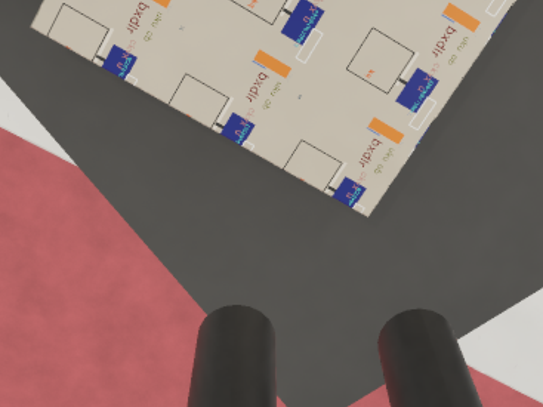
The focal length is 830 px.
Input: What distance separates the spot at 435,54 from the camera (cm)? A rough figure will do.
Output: 36
